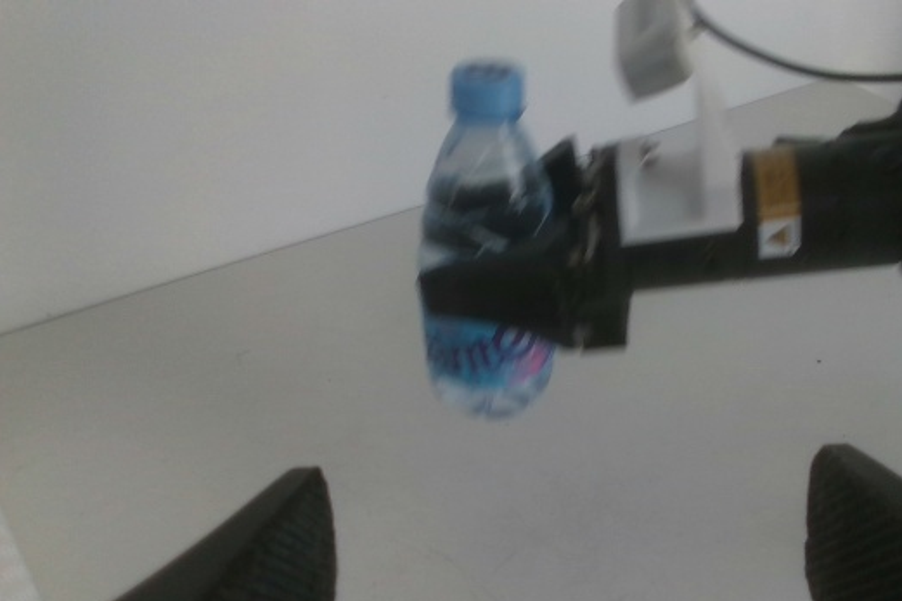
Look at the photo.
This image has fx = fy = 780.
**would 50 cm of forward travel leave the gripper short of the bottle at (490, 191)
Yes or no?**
No

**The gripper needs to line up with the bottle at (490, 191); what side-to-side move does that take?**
3 cm to the left or so.

